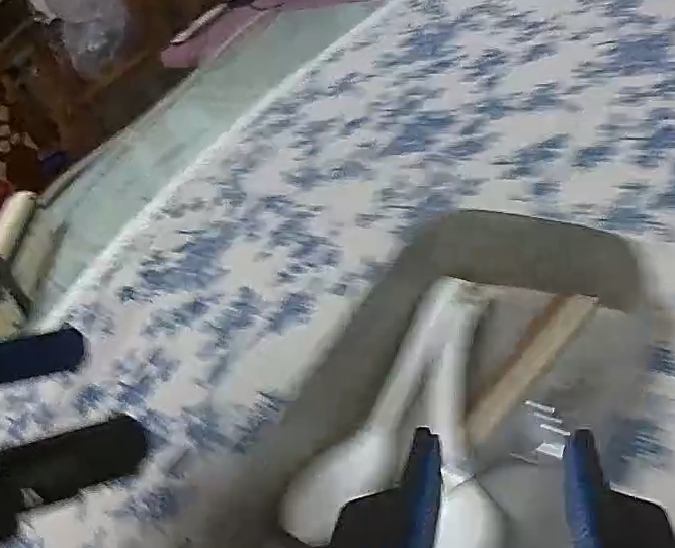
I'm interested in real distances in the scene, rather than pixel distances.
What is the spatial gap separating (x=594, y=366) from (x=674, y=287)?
61 mm

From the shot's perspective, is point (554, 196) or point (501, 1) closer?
point (554, 196)

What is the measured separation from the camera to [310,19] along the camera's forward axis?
0.842m

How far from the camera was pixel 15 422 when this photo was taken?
1.571 ft

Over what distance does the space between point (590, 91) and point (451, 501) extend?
12.94 inches

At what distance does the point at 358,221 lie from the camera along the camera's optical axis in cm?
43.3

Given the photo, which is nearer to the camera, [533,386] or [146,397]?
[533,386]

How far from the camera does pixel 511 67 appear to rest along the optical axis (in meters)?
0.498

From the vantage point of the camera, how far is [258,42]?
0.858 meters

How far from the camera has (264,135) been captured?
610 mm

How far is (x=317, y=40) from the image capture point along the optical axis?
75.2 cm

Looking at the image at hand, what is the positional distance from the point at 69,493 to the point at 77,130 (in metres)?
1.696

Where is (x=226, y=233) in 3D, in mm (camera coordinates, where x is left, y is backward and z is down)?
(93, -509, -33)

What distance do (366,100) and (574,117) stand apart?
21.6 centimetres

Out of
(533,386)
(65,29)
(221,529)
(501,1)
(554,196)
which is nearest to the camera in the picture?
(533,386)

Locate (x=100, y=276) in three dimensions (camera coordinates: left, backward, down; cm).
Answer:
(23.0, -56.9, 0.1)

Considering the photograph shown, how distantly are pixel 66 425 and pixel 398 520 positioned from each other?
41.7 centimetres

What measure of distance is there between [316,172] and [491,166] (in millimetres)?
157

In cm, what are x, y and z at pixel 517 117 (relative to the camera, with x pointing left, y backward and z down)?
(-13.0, -44.0, -11.8)

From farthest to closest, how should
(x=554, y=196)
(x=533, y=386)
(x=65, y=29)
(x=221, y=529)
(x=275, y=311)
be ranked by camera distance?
1. (x=65, y=29)
2. (x=275, y=311)
3. (x=554, y=196)
4. (x=221, y=529)
5. (x=533, y=386)

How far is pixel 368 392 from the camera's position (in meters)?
0.312

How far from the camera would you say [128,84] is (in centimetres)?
174.3

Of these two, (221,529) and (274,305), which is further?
(274,305)
